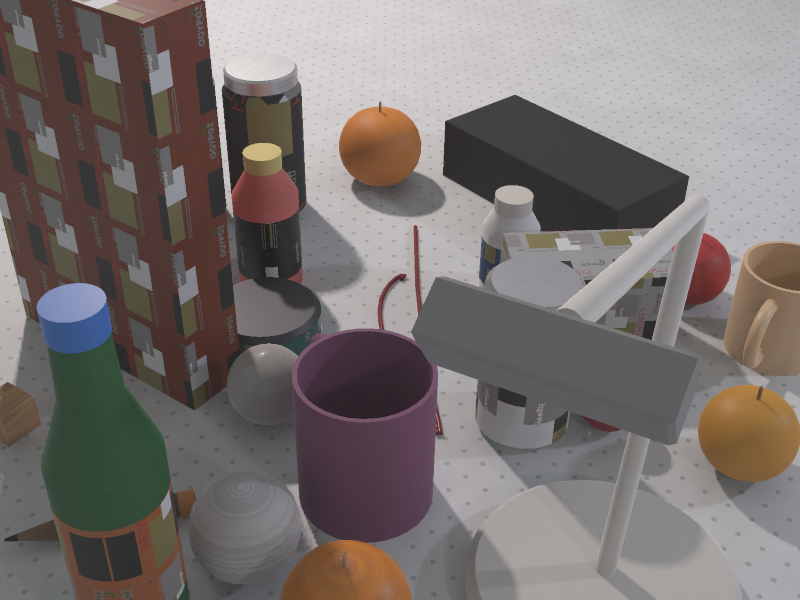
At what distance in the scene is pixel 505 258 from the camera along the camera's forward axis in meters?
0.801

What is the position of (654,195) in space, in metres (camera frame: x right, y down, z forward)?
(0.217, -0.089, 0.896)

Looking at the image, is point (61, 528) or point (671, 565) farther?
point (671, 565)

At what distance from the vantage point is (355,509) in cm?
63.9

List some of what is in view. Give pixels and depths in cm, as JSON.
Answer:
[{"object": "box", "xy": [121, 178], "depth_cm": 66.8}]

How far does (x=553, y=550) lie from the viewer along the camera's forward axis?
0.629 m

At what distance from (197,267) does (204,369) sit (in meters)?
0.085

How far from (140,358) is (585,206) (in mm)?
393

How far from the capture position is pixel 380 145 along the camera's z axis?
3.177 feet

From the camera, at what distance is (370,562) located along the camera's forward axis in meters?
0.561

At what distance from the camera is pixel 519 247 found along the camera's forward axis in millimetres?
790

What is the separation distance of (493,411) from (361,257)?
0.253 m

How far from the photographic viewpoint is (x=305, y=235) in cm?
94.4

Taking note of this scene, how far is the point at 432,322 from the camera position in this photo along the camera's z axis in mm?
349

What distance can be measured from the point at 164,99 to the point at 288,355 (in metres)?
0.198

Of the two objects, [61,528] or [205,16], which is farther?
[205,16]

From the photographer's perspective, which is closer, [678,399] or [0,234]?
[678,399]

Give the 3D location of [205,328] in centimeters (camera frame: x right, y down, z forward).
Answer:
(-13.5, 2.0, 72.8)
